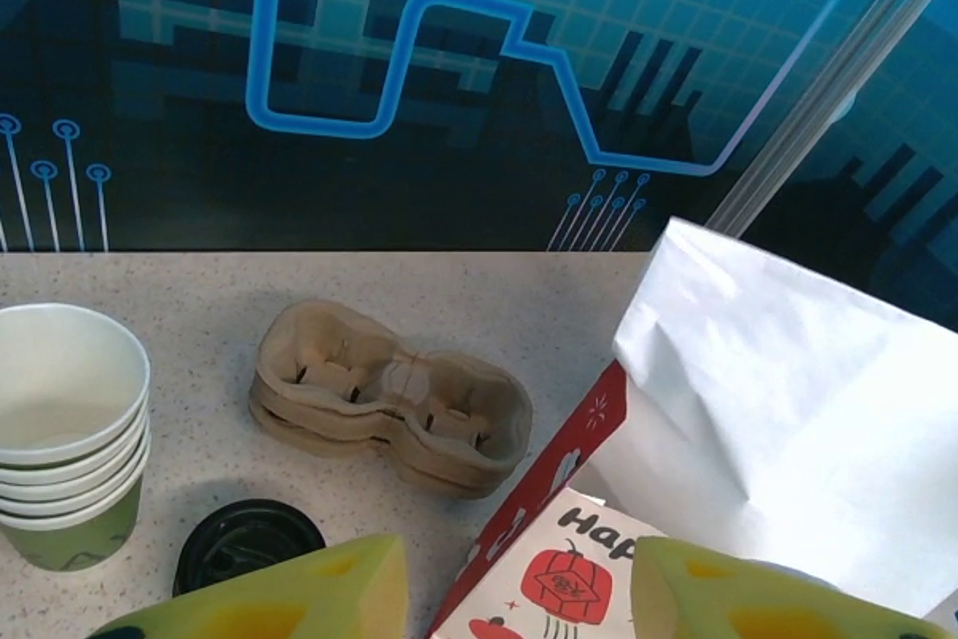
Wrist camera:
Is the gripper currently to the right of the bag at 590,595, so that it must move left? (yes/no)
no
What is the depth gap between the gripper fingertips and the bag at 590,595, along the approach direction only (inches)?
5.7 in
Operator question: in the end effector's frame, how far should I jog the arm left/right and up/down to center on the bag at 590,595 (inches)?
right 1.4 in / down 6.9 in
